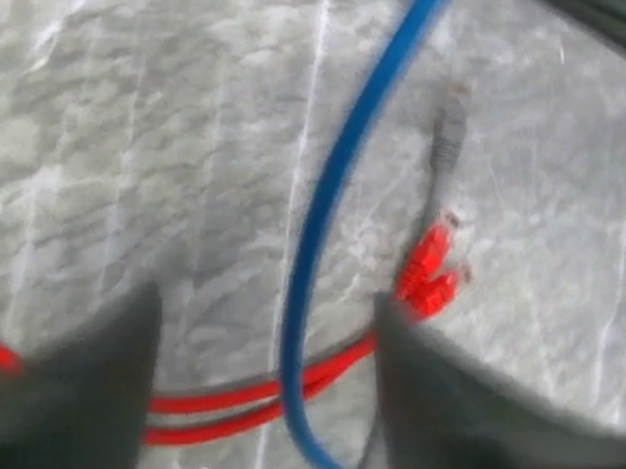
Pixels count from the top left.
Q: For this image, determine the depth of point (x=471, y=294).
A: It's 13.4 inches away.
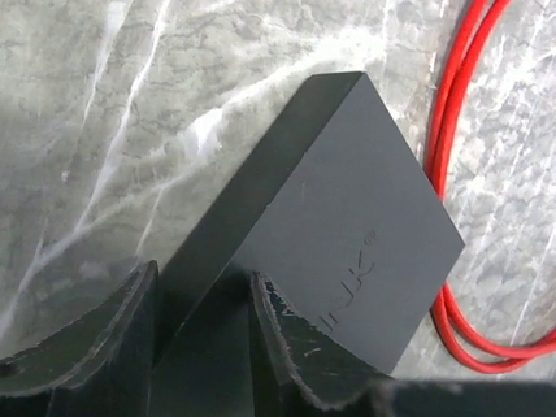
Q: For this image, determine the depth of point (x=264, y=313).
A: It's 4.3 inches away.
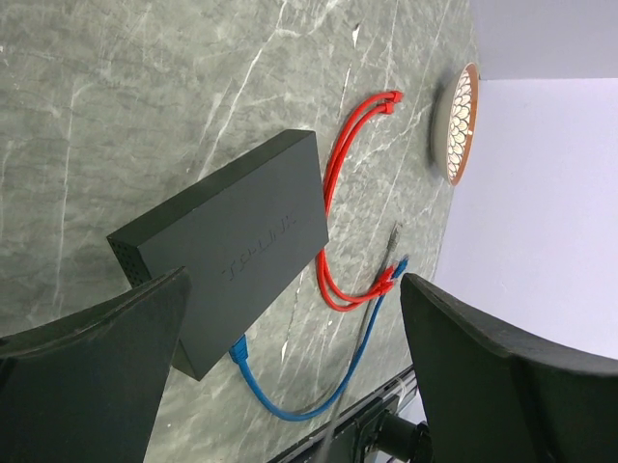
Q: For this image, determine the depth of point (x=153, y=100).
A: It's 7.6 inches away.
